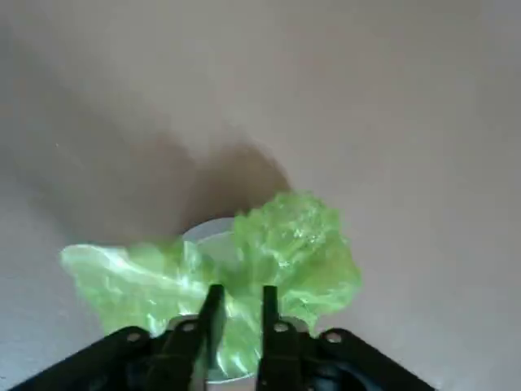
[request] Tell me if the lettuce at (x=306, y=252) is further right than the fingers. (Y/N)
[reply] Y
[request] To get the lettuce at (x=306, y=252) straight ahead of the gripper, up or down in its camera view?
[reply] up
